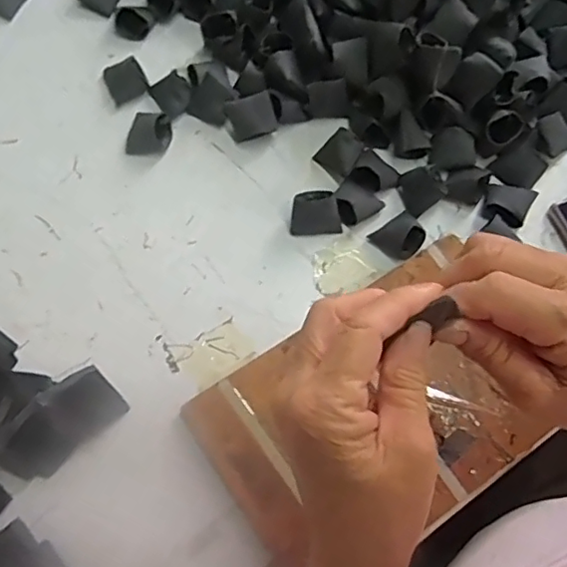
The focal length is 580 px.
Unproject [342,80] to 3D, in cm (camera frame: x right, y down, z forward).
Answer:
(5.3, -18.1, 53.3)

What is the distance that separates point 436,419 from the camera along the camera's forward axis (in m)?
0.44

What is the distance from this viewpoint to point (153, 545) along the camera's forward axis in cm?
41.9

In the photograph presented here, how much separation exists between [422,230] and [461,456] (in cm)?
19.3

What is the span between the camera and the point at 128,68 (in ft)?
1.89

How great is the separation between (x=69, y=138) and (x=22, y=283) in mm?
150

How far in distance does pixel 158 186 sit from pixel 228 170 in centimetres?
6.5

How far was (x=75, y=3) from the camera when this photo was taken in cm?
61.5

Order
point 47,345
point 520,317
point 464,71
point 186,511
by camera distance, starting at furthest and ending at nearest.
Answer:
point 464,71, point 47,345, point 186,511, point 520,317

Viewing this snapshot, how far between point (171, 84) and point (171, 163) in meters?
0.08

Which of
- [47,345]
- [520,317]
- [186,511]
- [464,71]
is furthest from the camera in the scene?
[464,71]

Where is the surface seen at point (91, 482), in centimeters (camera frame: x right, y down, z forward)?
(-14.3, 14.9, 43.1)

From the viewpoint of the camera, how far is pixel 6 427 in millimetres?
430

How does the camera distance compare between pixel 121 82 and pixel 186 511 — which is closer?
pixel 186 511

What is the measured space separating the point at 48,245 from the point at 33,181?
0.223ft

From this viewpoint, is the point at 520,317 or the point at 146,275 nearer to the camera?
the point at 520,317

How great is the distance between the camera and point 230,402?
445 millimetres

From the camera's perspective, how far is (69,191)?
53.8cm

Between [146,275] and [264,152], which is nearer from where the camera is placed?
[146,275]

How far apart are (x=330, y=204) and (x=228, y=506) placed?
0.858ft

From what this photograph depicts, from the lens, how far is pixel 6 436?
428 mm

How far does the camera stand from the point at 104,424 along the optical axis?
0.45 m

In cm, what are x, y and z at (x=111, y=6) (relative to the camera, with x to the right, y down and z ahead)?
(-17.0, -27.3, 60.6)
